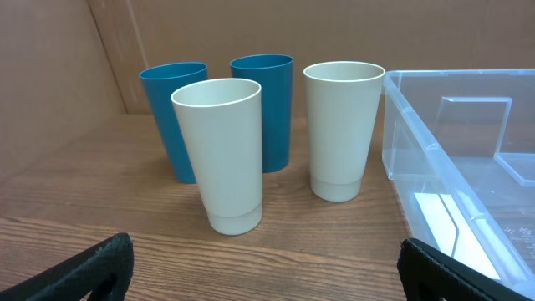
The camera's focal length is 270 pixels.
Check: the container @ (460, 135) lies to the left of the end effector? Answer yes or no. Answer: No.
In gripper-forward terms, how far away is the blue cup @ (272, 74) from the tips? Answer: 28.8 cm or so.
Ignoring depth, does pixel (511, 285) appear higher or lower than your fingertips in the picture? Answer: Pixel (511, 285) is lower in the picture.
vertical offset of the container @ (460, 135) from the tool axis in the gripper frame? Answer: Go 7.8 cm down.
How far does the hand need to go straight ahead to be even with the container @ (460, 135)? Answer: 29.2 cm more.
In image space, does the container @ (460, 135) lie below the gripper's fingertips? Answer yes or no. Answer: No.
